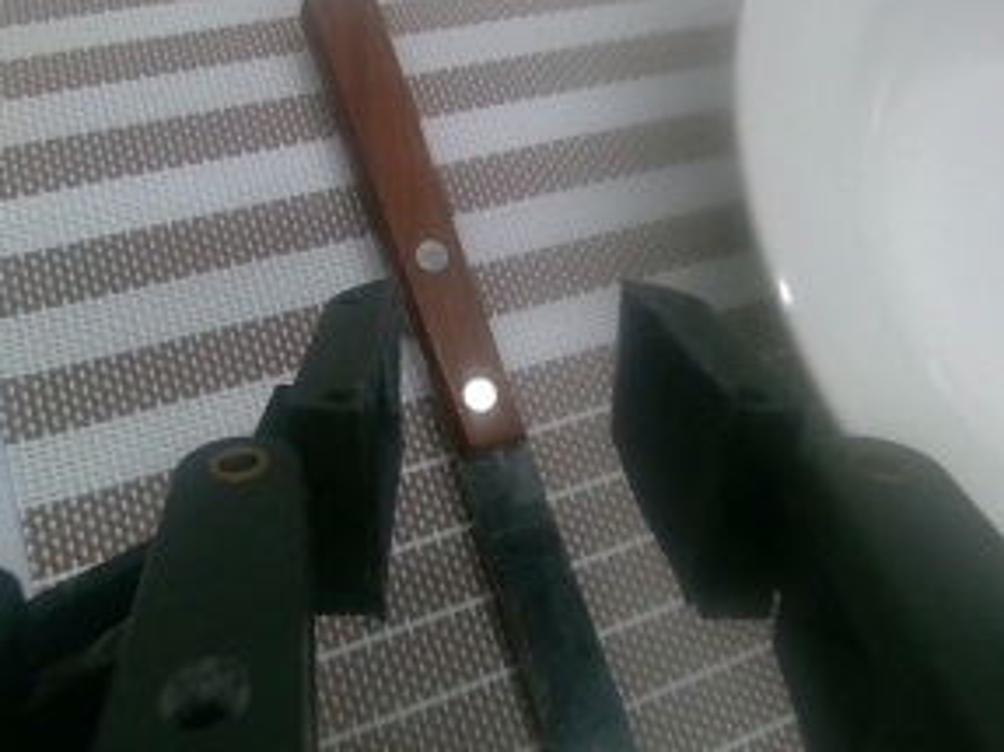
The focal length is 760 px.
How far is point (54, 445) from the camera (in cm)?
13.0
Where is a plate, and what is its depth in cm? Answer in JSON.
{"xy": [991, 208], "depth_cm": 17.6}
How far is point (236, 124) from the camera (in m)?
0.154
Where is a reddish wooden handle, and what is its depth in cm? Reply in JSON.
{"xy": [404, 208], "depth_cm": 14.6}
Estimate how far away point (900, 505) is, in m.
0.066
